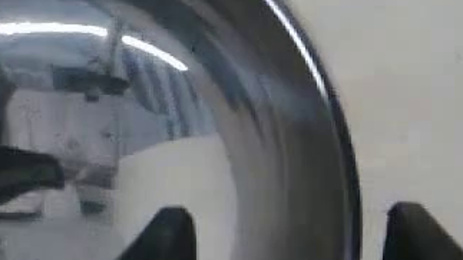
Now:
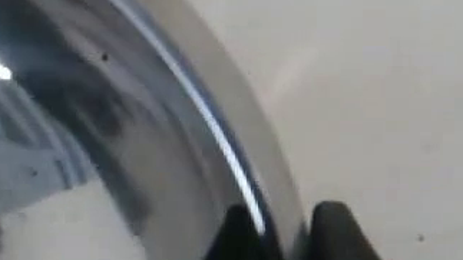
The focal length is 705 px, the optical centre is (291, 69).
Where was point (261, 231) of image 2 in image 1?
on the gripper
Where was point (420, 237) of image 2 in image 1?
hidden
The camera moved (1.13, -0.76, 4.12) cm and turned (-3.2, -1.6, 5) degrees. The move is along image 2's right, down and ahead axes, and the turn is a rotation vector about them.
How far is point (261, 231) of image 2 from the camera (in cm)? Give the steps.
Match in image 1: it moves with the camera, so can't triangulate
Estimated depth ≈ 10.4 cm
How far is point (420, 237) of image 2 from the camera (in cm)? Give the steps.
Match in image 1: hidden, so can't triangulate
Estimated depth ≈ 16.1 cm
